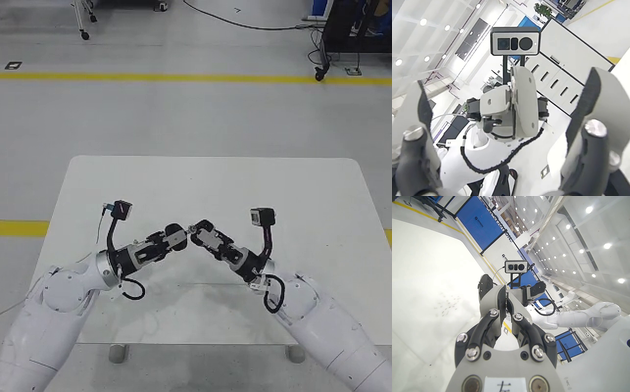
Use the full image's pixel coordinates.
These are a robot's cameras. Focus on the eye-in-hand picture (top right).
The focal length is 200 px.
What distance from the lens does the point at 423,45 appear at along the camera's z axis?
226.77 inches

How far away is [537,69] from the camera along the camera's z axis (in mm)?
2025

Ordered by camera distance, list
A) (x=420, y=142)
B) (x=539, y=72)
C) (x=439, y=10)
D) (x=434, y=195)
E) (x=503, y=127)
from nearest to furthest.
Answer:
(x=434, y=195)
(x=420, y=142)
(x=503, y=127)
(x=539, y=72)
(x=439, y=10)

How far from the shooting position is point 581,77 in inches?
80.42

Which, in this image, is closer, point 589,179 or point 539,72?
point 589,179

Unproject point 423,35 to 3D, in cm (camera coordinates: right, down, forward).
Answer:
(-259.0, -188.8, 548.2)

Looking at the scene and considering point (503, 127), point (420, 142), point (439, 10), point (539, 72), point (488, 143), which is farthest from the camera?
point (439, 10)

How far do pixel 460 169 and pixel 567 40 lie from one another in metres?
1.888

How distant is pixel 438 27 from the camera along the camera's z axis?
577.0 cm

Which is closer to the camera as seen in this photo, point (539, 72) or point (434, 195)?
point (434, 195)

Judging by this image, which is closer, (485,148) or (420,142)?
(420,142)

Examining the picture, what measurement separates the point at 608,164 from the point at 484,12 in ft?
24.660

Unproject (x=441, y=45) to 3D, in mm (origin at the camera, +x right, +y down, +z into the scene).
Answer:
(-2388, -1851, 6525)

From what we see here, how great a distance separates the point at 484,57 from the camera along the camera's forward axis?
22.613 ft

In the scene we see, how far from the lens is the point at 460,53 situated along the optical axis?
6.992 metres

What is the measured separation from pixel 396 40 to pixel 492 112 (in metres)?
5.507

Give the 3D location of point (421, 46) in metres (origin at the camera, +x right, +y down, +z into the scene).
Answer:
(-2.739, -1.606, 5.695)

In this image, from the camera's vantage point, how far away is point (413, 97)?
0.105m

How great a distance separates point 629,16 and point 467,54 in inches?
208.35

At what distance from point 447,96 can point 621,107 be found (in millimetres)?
7371

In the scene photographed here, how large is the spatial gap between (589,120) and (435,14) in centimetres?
621.0

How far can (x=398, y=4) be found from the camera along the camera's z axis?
3950mm

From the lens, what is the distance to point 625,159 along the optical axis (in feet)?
1.174
